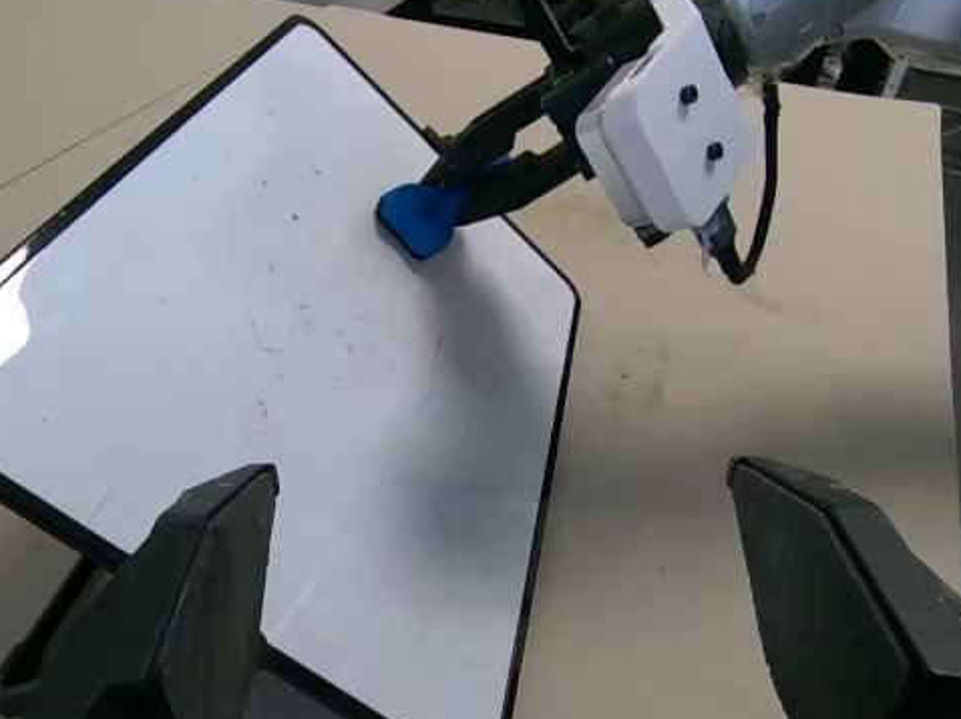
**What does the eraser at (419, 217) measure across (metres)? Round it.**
I'd say 0.03 m.

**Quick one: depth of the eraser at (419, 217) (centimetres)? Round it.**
34 cm, roughly.

